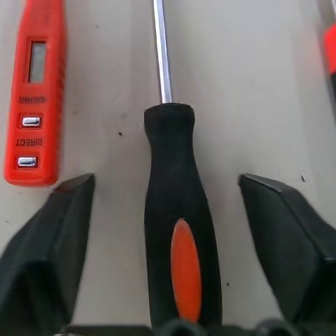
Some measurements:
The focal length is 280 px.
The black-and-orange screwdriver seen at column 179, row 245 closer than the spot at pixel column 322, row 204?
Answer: yes
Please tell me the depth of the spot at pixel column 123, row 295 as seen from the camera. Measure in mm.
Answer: 93 millimeters
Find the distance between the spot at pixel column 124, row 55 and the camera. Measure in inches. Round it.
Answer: 4 inches
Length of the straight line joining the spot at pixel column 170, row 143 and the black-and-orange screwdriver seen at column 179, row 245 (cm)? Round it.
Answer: 3 centimeters
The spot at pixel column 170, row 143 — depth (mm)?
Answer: 93 millimeters
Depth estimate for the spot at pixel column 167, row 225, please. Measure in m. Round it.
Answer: 0.09 meters
